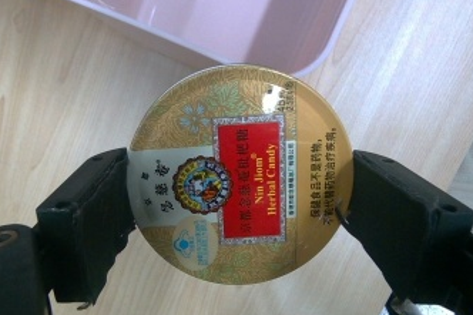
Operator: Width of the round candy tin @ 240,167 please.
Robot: It measures about 2.6 inches.
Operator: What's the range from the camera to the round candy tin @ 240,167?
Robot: Depth: 3.5 inches.
